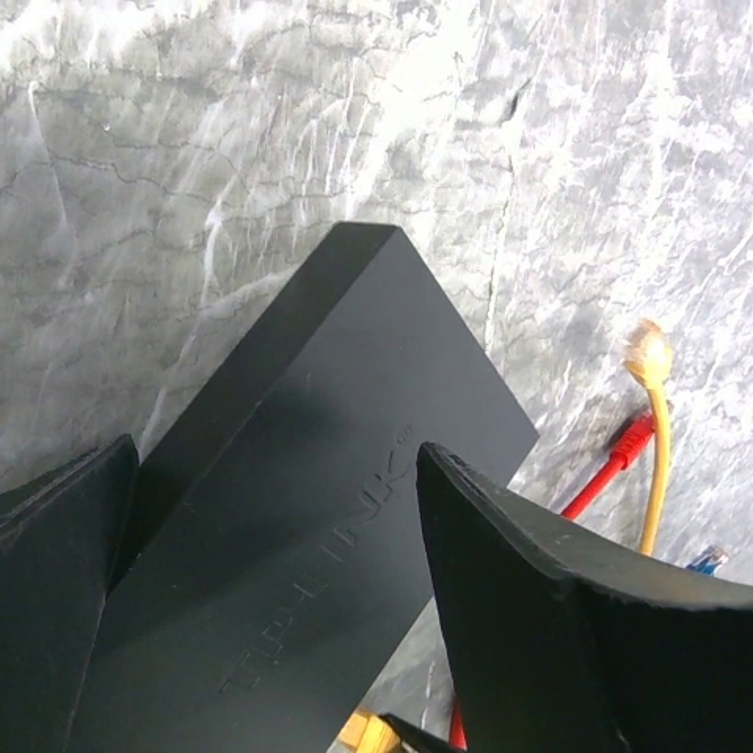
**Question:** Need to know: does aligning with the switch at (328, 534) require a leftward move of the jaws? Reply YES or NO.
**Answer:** NO

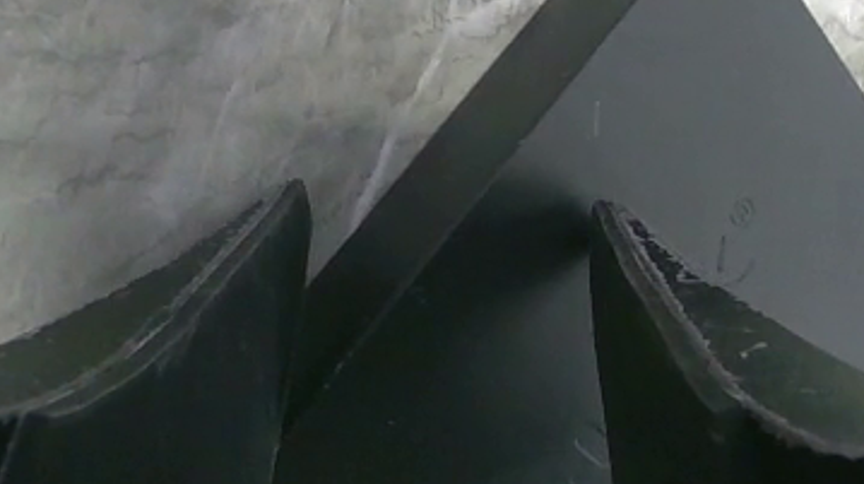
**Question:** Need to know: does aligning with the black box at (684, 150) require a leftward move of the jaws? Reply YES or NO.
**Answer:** NO

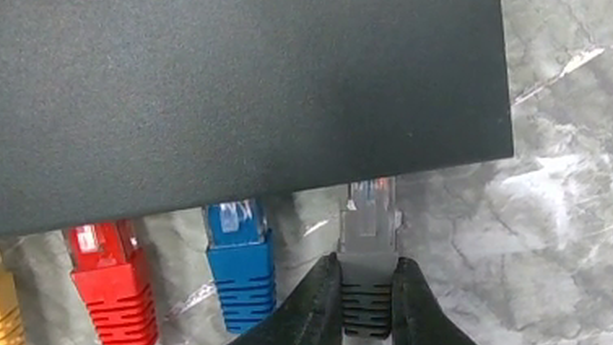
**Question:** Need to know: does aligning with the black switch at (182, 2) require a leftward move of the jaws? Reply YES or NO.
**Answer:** YES

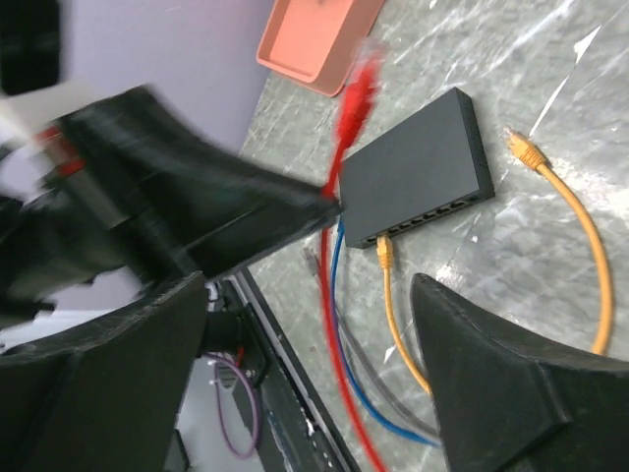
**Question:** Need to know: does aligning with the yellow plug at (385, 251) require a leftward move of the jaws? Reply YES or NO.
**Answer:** NO

